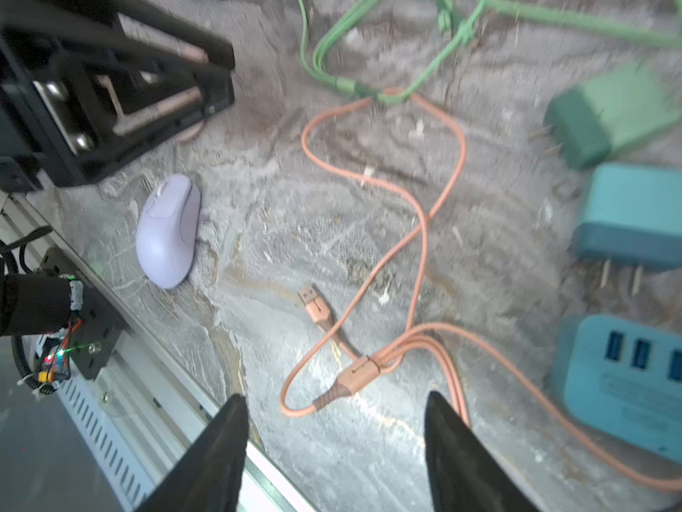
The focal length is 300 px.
[INFO] the lilac wireless mouse long side: 0.112 m
[INFO] nearer the camera, the table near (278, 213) or the teal charger: The teal charger
